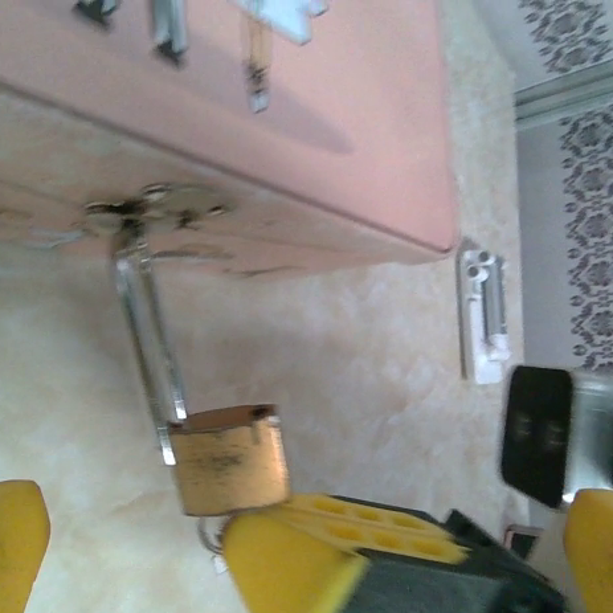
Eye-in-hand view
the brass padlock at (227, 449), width Best guess: 1.1 inches.
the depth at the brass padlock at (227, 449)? That's 5.3 inches.
